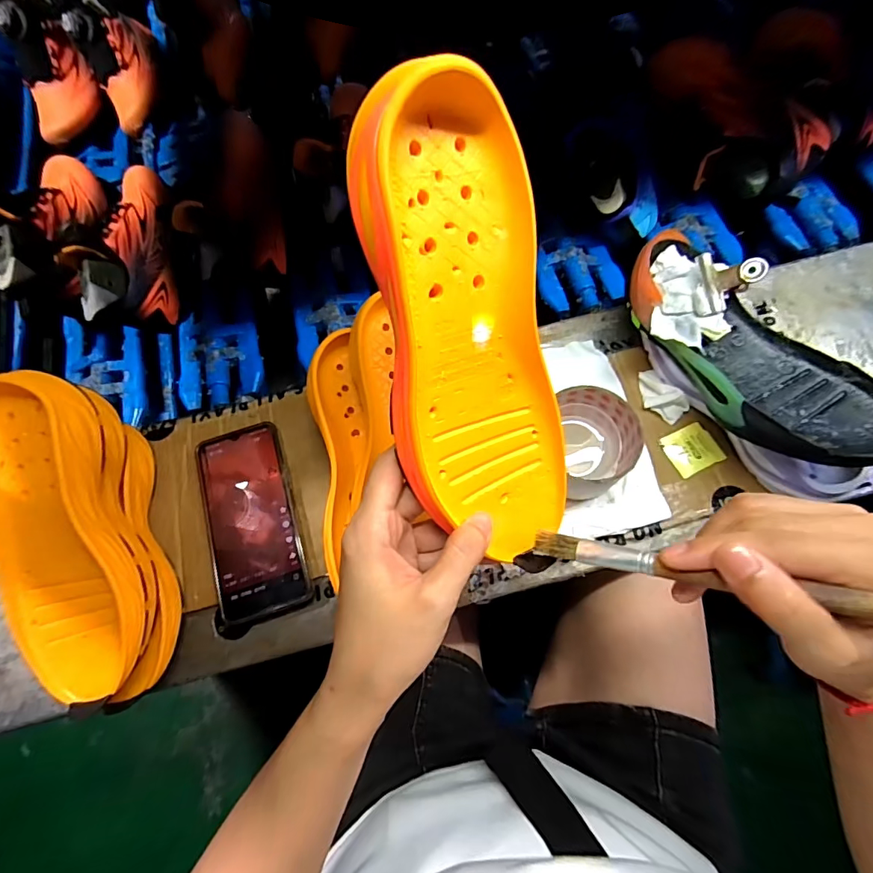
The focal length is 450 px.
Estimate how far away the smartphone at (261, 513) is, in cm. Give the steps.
Edges: (229, 433), (270, 617)
True size parallel to the image plane ≈ 16.7 cm
Size in pixels = √((270 − 229)² + (617 − 433)²) = 189 px
Depth = focal length × true size ÷ size in pixels = 450 × 16.7 ÷ 189 = 39.8 cm
